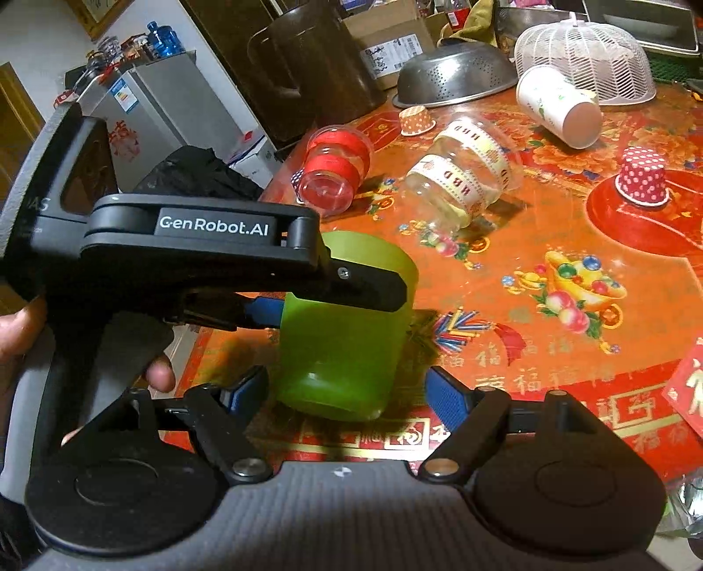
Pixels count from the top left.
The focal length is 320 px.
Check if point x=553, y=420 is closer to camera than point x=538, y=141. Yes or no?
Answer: yes
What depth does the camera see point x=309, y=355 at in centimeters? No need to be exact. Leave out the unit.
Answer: 13
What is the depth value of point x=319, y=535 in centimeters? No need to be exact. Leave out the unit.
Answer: 4
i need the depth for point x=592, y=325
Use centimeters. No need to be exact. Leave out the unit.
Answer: 14
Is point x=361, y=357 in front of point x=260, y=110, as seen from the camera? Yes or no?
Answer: yes
